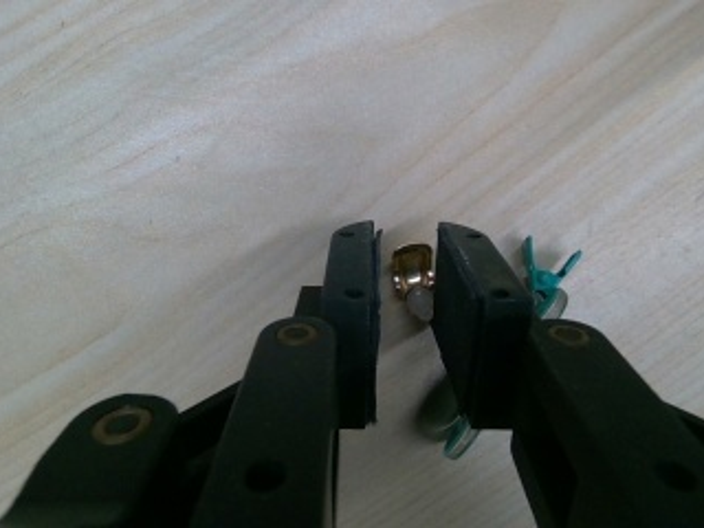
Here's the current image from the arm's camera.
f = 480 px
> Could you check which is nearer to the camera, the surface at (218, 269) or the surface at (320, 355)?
the surface at (320, 355)
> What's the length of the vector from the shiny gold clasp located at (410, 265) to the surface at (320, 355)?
4.3 centimeters
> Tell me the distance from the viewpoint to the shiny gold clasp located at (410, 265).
10.7 centimeters
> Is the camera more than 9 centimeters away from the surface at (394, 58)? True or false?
true
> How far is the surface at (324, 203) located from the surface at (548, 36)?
6.7 centimeters
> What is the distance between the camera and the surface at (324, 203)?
11.2 centimeters
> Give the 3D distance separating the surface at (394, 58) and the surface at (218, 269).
6.5 centimeters
